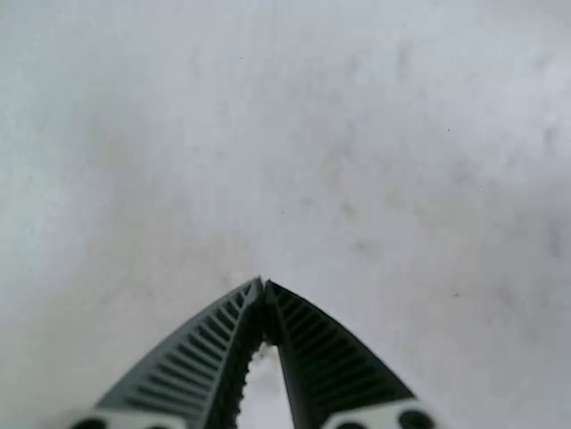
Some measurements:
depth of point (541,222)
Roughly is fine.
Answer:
roughly 15 cm
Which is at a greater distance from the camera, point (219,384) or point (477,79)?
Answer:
point (477,79)
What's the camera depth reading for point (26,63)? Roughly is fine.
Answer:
roughly 20 cm
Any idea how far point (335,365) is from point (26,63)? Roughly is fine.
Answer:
roughly 21 cm
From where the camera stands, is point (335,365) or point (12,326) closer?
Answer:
point (335,365)
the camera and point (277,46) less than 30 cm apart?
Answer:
yes
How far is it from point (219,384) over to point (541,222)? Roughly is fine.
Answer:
roughly 13 cm
